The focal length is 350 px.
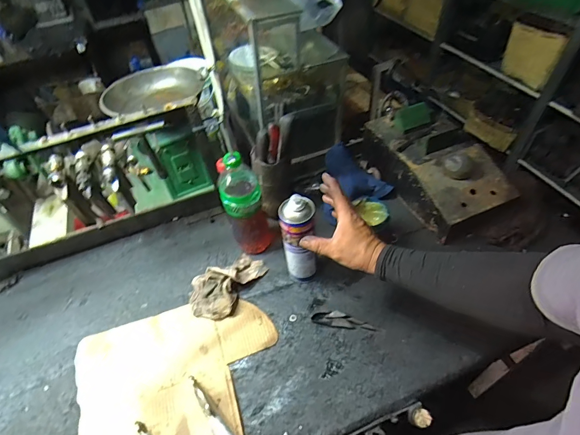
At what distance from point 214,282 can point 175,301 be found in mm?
104

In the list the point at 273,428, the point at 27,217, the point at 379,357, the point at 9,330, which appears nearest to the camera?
the point at 273,428

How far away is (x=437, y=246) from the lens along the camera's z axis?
78.6 centimetres

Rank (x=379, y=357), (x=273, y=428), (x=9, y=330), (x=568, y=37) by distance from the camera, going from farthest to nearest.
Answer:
(x=568, y=37) > (x=9, y=330) > (x=379, y=357) > (x=273, y=428)

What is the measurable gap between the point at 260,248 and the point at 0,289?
0.614 meters

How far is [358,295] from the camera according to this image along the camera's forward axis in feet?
2.350

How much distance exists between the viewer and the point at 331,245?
560 mm

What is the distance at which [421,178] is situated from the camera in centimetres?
77.7

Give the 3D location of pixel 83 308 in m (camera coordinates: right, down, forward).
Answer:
(-0.457, 0.201, 0.750)

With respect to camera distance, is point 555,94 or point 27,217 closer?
point 27,217

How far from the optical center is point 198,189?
0.999 meters

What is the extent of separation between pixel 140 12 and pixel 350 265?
2577 millimetres

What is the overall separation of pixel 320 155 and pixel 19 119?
232.8cm

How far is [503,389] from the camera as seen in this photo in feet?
3.961

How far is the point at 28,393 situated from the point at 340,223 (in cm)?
66.8

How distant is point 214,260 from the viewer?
0.802 meters

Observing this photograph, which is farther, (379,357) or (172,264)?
(172,264)

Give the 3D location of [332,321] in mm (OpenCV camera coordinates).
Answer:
(83, 203, 681)

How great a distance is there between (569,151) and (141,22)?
2640 millimetres

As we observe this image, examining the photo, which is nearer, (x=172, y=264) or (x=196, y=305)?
(x=196, y=305)

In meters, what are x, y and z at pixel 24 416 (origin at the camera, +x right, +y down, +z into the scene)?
(-0.485, 0.364, 0.615)

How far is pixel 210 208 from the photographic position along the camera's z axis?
2.864 feet

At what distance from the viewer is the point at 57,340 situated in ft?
2.308
